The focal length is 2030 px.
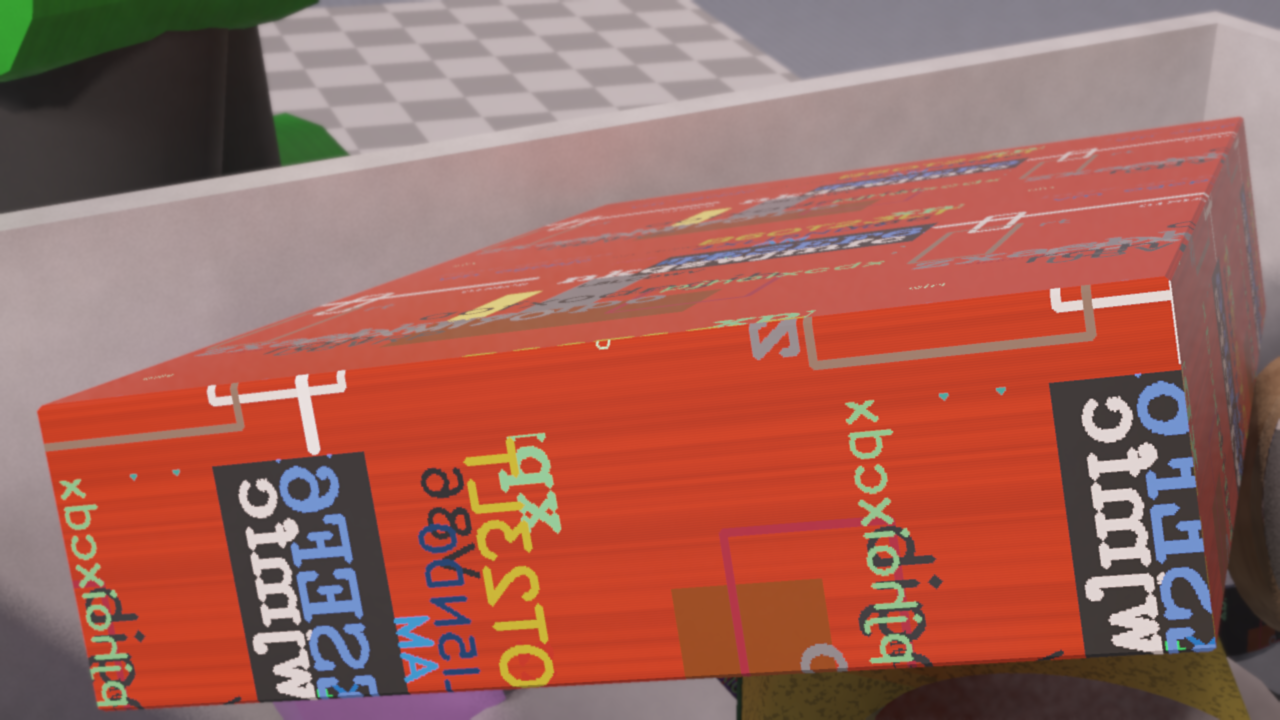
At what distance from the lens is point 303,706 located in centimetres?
56.8

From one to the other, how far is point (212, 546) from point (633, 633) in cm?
7.7

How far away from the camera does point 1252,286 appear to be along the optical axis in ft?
1.724

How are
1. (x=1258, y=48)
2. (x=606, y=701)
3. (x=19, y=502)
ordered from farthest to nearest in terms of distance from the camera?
(x=1258, y=48), (x=606, y=701), (x=19, y=502)

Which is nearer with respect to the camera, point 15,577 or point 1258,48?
point 15,577

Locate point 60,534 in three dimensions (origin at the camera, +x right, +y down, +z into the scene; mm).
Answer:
(-167, 50, 587)

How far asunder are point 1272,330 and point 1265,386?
311 millimetres

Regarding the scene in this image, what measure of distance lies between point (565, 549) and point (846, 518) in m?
0.048

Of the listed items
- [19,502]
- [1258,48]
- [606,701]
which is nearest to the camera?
[19,502]

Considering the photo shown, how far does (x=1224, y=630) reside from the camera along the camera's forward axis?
2.180 ft

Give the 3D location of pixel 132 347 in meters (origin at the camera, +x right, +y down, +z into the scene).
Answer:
(-0.144, -0.004, 0.578)

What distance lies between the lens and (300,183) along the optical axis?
58.9cm

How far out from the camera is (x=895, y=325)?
12.14 inches

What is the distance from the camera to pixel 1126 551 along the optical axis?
0.996 feet

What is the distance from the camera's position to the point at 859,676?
1.387 ft

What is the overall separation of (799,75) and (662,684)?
11.841 ft

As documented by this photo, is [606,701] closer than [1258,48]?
Yes

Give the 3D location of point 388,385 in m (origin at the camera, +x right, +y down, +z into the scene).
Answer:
(-0.042, 0.004, 0.337)

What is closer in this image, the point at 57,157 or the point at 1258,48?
the point at 57,157

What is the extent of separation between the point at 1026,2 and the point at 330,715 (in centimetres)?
439.6

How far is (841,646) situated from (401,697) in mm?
287

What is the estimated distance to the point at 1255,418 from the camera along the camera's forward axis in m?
0.485

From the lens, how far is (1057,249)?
346 mm
